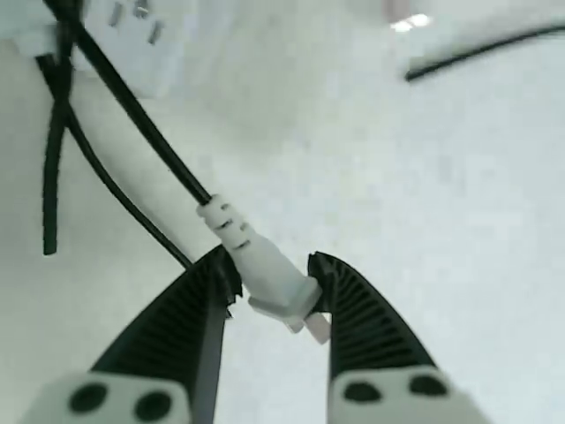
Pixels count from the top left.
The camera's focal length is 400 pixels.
3D distance between the white two-prong plug at (269, 283) and point (483, 299) - 0.119 m
depth order point (271, 221) vs point (218, 338) - farther - point (271, 221)
excess range of point (518, 399) relative to the white two-prong plug at (269, 283) - 0.090 m
farther from viewpoint point (554, 125) vs point (483, 299) - point (483, 299)
point (509, 261) depth estimate - 0.177 m
measured distance point (509, 261) to point (218, 338) - 0.138 m
depth to point (123, 287) - 0.180 m
point (271, 221) / point (123, 287) distance - 0.074 m
